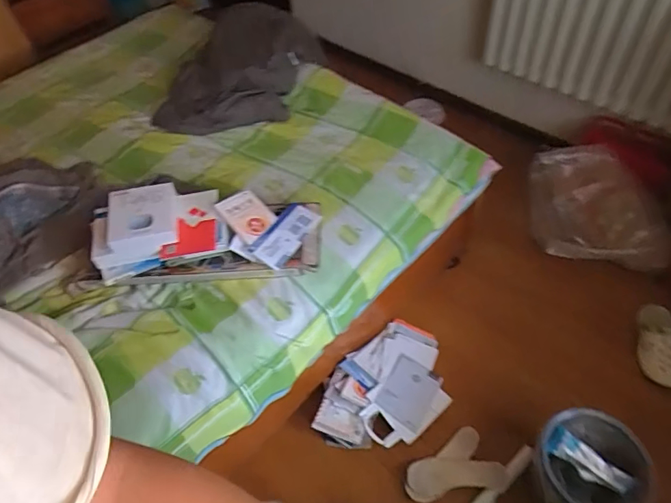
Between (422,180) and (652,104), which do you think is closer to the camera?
(422,180)

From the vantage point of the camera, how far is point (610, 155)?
5.594 ft

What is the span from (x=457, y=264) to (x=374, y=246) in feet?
1.857

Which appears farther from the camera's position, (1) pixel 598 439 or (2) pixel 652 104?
(2) pixel 652 104

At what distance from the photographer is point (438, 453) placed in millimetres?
1333

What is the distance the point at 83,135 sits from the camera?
1.592 m

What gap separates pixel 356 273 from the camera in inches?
51.02

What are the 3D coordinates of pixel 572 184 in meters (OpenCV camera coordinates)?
(0.875, -0.248, 1.743)

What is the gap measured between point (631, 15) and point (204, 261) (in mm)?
1560

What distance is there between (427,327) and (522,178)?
699mm

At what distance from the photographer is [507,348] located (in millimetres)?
1612

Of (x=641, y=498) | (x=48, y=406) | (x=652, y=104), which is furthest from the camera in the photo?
(x=652, y=104)

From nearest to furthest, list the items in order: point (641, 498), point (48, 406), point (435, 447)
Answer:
point (48, 406) < point (641, 498) < point (435, 447)

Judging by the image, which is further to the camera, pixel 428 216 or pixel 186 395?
pixel 428 216

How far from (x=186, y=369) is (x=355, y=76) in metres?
1.787

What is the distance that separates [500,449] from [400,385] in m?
0.358

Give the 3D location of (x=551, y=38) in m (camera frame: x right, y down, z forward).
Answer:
(0.817, -0.805, 1.789)

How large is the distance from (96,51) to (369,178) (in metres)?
1.371

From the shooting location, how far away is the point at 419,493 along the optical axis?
1292 millimetres

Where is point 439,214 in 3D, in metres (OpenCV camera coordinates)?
(0.311, -0.109, 1.418)

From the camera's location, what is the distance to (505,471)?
1258 millimetres

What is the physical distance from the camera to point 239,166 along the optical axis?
5.010 ft

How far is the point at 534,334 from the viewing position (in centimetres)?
161.7
